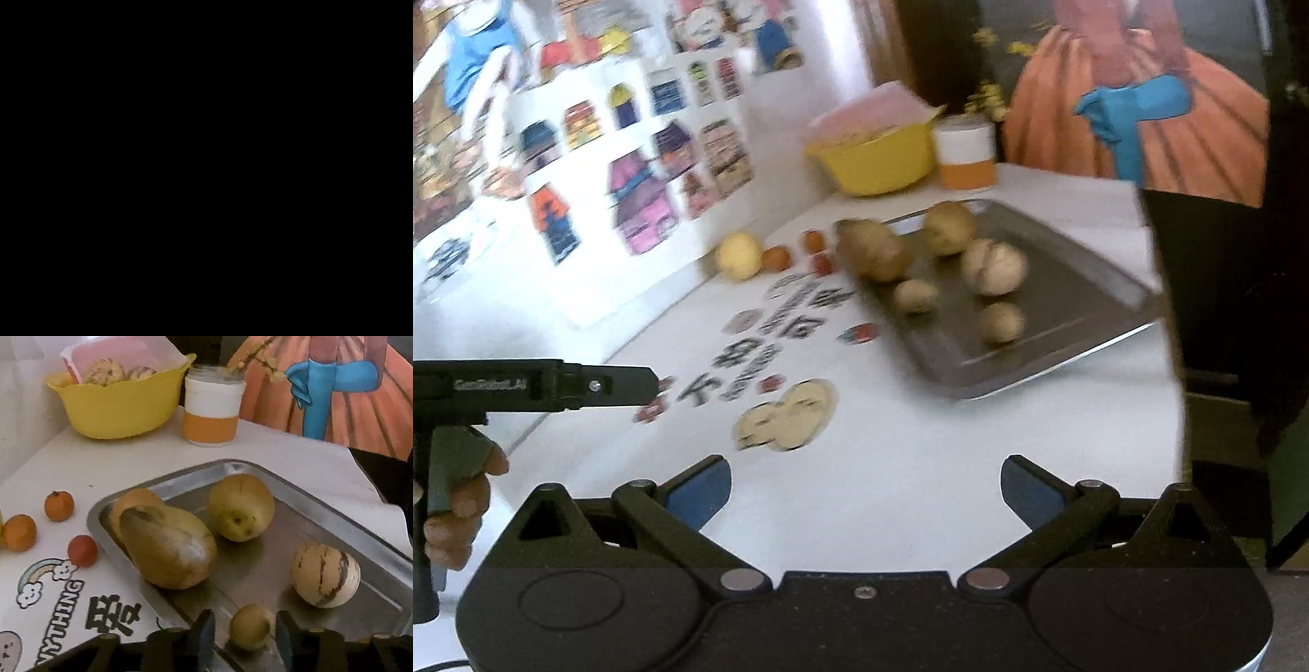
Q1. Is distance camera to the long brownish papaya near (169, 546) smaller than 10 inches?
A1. yep

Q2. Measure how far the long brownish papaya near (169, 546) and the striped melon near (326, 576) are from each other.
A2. 3.9 inches

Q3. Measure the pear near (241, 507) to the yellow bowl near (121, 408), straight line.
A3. 8.9 inches

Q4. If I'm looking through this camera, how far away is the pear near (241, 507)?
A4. 8.9 inches

